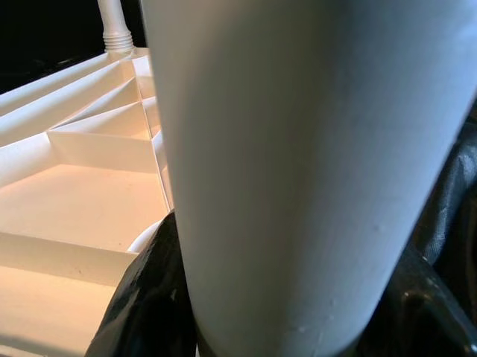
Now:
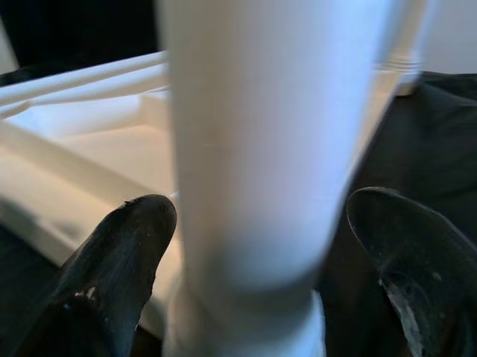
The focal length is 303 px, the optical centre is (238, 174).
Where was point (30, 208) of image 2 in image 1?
out of view
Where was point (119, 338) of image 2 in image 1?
on the gripper
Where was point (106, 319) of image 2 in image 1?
on the gripper
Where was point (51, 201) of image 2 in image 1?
out of view
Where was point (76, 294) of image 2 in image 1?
on the gripper
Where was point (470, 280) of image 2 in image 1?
on the gripper
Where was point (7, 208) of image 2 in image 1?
out of view
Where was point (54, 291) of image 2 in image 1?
on the gripper
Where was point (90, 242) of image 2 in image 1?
on the gripper
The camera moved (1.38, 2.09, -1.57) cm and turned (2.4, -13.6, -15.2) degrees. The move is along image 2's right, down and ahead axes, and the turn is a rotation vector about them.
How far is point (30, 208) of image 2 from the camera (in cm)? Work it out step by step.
Match in image 1: out of view, so can't triangulate
Depth by eye: about 17.8 cm
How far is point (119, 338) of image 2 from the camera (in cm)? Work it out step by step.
Match in image 1: it moves with the camera, so can't triangulate
Depth by eye: about 6.4 cm
